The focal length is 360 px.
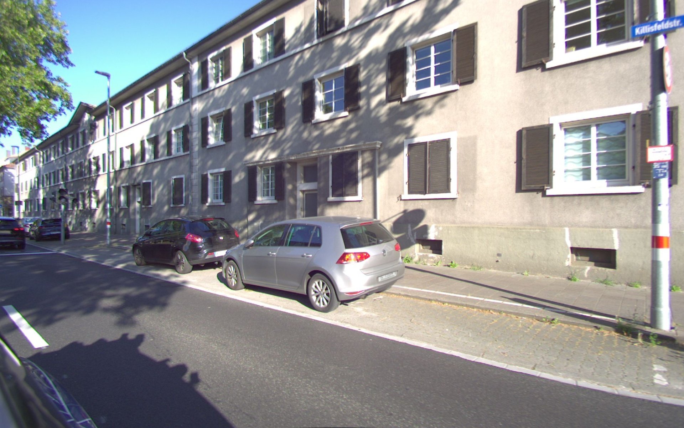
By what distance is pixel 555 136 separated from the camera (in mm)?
7945

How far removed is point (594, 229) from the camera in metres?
7.46

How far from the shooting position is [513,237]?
852 centimetres

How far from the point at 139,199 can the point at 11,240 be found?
28.2ft

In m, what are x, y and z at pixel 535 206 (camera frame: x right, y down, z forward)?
(4.61, -0.15, 8.24)

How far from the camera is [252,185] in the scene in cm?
1505

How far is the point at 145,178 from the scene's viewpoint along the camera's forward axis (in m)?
23.4

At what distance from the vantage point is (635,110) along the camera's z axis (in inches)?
279

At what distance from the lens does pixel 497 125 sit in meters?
8.79

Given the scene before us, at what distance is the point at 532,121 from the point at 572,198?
6.38 ft

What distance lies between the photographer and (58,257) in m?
14.4

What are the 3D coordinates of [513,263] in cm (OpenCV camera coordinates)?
(419, 116, 844)

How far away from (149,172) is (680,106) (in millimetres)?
24628

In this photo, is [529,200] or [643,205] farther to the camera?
[529,200]

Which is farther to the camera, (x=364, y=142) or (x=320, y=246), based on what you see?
(x=364, y=142)

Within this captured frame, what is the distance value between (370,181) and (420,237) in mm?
2423

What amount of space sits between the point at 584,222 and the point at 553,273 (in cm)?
128

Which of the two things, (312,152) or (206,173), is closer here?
(312,152)

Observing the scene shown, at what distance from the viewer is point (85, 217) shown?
32.2 metres

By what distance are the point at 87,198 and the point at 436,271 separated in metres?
34.0

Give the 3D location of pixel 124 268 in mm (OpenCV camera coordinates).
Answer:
(-6561, 1651, 10964)

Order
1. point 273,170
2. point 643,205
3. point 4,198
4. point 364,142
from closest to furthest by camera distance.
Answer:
point 643,205 < point 364,142 < point 273,170 < point 4,198

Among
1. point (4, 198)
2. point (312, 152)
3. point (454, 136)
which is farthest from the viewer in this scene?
point (4, 198)
